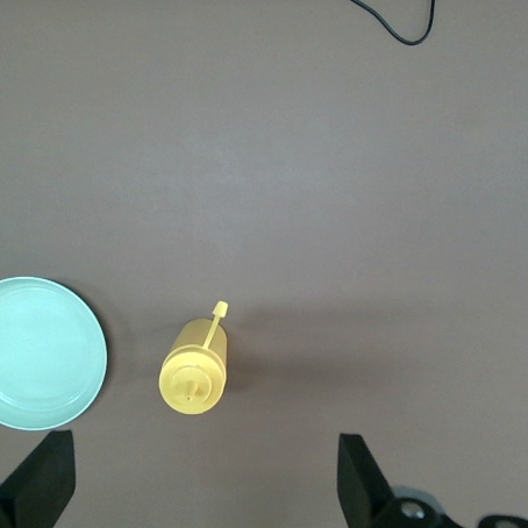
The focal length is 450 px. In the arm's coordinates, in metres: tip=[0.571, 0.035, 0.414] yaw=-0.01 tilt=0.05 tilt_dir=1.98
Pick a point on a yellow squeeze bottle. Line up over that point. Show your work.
Yellow squeeze bottle: at (194, 375)
Spot straight below the gripper: (235, 304)
Offset right in the image ≈ -0.035 m
Offset up in the image ≈ -0.043 m
Image right, in the arm's axes = (cos(yaw), sin(yaw)) = (cos(-0.01), sin(-0.01)) = (1.000, -0.010)
Image up, in the arm's axes = (-sin(yaw), cos(yaw)) = (0.010, 1.000)
Move = offset right * image right + offset up * image up = -0.035 * (1.000, -0.010) + (-0.043) * (0.010, 1.000) = (-0.035, -0.043) m
Goal = tip + move = (0.571, 0.035) + (-0.035, -0.043) = (0.536, -0.008) m
Distance to move = sqrt((-0.035)^2 + (-0.043)^2) = 0.055 m
Lined up before moving (within 0.02 m)? 0.055 >= 0.02, so no
